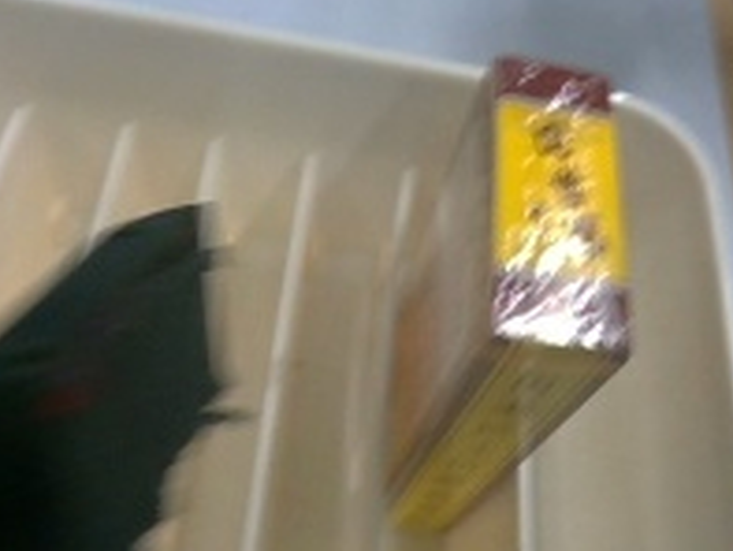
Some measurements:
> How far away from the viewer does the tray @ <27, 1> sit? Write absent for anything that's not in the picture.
Approx. 18.9 cm.
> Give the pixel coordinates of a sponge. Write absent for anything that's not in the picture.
absent
